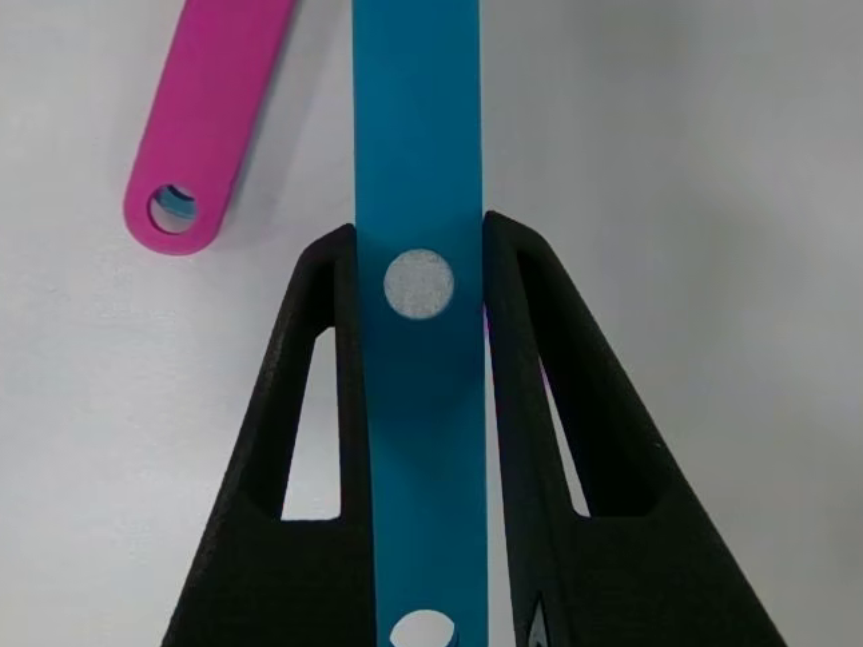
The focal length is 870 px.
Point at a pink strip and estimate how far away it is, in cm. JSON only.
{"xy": [206, 88], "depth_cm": 16.8}
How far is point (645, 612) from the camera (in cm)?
7.6
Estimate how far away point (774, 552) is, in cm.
18.7
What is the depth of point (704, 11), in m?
0.177
